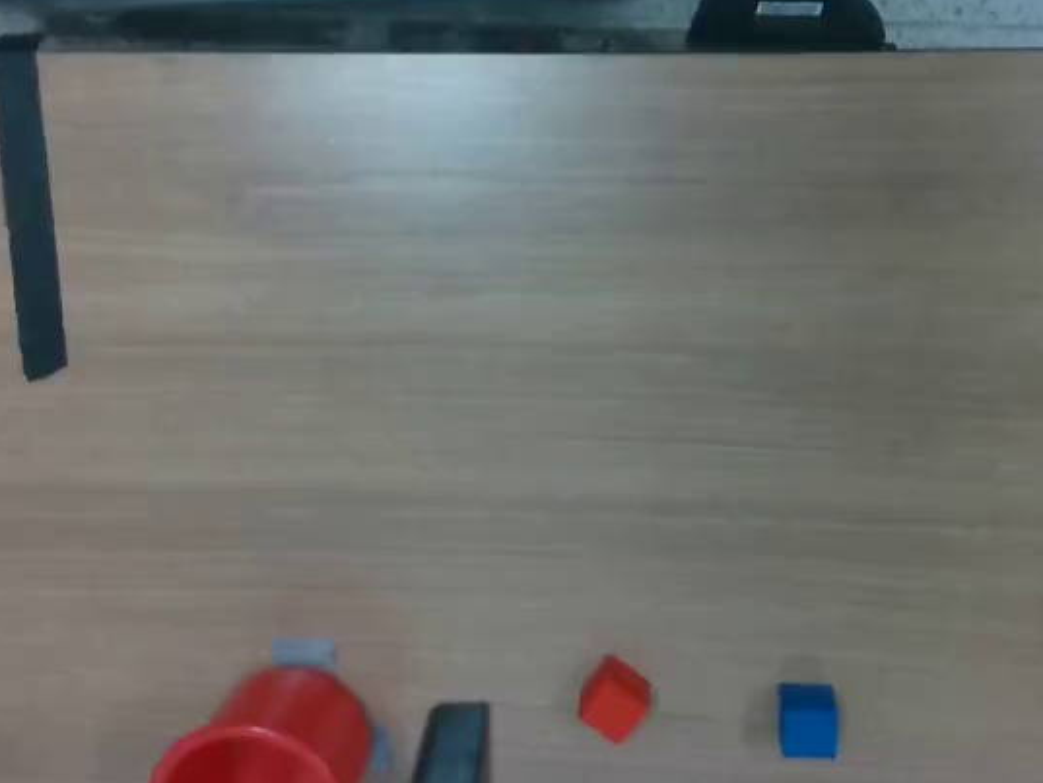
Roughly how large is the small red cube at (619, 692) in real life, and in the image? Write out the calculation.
Real size: about 3.5 cm
Endpoints: (594, 729), (636, 670)
Size in pixels = sqrt((636 - 594)^2 + (729 - 670)^2) = 72 px
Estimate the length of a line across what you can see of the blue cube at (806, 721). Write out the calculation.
Real size: about 2.8 cm
Endpoints: (779, 721), (840, 721)
Size in pixels = 840 - 779 = 61 px
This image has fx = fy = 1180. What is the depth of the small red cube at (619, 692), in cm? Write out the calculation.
Depth = focal length * real size / size in pixels = 1180 * 3.5 / 72 = 57.4 cm
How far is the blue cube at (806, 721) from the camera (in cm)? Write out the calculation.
Depth = focal length * real size / size in pixels = 1180 * 2.8 / 61 = 54.2 cm
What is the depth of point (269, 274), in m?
0.57
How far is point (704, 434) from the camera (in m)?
0.57
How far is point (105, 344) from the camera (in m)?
0.58
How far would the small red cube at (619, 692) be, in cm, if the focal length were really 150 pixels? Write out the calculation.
Depth = focal length * real size / size in pixels = 150 * 3.5 / 72 = 7.3 cm
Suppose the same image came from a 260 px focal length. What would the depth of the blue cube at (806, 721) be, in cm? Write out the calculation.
Depth = focal length * real size / size in pixels = 260 * 2.8 / 61 = 11.9 cm
